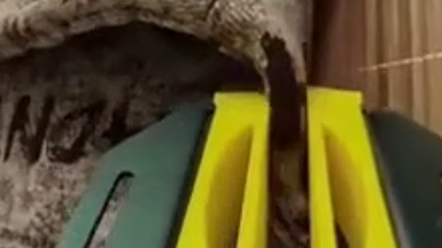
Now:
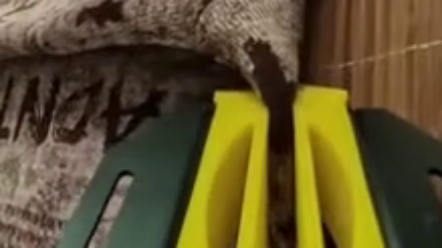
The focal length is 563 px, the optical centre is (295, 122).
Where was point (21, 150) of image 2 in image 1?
[13, 170]
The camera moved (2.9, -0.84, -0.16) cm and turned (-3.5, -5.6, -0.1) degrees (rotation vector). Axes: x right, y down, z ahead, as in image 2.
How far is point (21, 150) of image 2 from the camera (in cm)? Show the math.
Match in image 1: (13, 170)
Lens distortion: too large to triangulate
Depth ≈ 24.3 cm
